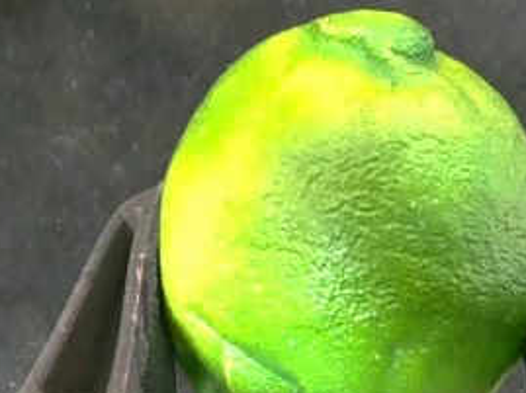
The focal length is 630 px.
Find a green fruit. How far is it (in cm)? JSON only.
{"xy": [356, 235], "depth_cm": 7.3}
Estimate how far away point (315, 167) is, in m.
0.074
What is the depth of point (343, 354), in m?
0.076
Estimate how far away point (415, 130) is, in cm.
7.4
